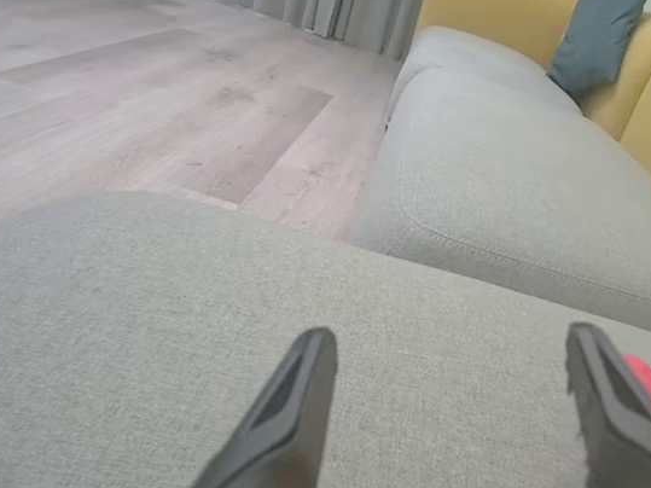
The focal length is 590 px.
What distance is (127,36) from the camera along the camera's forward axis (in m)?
2.38

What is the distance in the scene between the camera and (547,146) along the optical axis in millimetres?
996

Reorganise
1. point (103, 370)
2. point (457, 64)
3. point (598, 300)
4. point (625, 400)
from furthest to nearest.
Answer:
point (457, 64) > point (598, 300) > point (103, 370) > point (625, 400)

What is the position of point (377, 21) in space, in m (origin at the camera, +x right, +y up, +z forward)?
(0.321, 1.324, 3.630)

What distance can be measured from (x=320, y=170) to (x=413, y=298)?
127.1cm

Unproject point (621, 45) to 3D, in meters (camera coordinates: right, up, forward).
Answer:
(0.871, 0.598, 1.664)

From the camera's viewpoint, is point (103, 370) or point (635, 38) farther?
point (635, 38)

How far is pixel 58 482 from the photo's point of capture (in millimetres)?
235

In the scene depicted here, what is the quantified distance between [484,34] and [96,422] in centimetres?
278.6

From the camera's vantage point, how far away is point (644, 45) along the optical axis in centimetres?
159.5

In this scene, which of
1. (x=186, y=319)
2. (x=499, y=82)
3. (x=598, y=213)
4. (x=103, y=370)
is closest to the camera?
(x=103, y=370)

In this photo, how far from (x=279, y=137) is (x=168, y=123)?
0.31m

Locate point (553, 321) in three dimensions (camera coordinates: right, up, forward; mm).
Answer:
(176, -60, 433)

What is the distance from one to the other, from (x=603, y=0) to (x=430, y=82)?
0.92 meters

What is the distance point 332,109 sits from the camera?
226.5cm

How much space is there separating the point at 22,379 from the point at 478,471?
8.18 inches

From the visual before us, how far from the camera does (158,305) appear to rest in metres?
0.35

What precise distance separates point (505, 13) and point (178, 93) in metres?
1.55

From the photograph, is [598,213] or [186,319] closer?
[186,319]

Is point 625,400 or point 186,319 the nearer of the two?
point 625,400

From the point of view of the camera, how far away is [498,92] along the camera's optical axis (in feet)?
4.54

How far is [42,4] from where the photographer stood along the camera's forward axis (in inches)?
97.71

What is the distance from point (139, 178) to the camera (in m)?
1.35
